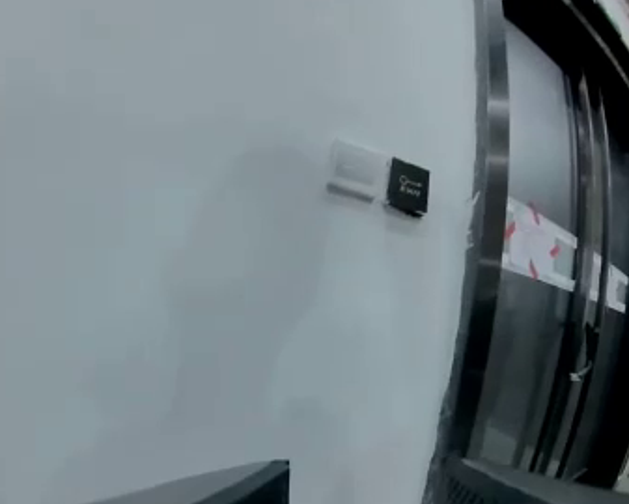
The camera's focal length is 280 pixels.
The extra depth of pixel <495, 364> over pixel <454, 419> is 262 mm.
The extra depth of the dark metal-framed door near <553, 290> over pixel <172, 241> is 461 mm.
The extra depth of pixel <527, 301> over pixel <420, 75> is 249 mm.
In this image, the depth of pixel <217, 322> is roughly 365 mm.
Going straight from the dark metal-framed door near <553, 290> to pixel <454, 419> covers 760 mm.
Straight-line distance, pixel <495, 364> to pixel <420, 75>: 790 mm.
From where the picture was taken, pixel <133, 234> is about 348 mm away.
